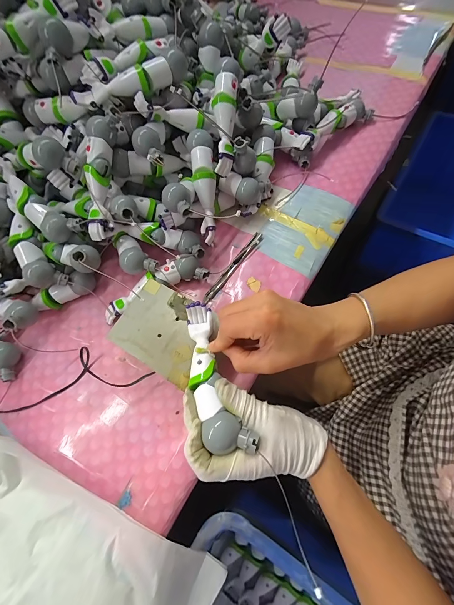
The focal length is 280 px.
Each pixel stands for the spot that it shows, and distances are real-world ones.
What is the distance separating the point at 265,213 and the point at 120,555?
0.460 metres

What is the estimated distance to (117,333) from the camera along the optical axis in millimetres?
331

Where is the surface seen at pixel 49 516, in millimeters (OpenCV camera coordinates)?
(-194, 234, 301)

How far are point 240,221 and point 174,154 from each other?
5.44 inches

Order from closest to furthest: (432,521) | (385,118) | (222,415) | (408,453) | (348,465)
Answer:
(222,415) → (432,521) → (408,453) → (348,465) → (385,118)

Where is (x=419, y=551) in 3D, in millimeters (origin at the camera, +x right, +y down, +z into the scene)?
(222, 287, 318)

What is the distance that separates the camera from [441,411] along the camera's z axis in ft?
0.874

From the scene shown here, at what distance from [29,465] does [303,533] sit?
37.4 centimetres

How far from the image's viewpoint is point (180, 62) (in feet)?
1.176

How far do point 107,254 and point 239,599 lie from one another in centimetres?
62.1

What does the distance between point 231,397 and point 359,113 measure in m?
0.495

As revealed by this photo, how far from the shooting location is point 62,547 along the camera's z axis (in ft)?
0.945

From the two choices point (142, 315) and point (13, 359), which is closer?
point (142, 315)

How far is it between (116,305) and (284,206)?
295 millimetres

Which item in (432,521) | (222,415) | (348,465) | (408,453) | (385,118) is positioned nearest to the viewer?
(222,415)

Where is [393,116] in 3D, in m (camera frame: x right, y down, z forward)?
(0.284, -0.318, 0.473)

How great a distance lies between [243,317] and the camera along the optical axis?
243mm

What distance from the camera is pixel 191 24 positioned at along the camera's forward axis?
42.2 cm

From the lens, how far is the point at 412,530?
324 millimetres

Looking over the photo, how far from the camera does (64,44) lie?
35.2 centimetres

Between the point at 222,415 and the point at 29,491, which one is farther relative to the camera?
the point at 29,491

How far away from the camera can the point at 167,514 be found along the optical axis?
299 millimetres

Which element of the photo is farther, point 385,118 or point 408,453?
point 385,118
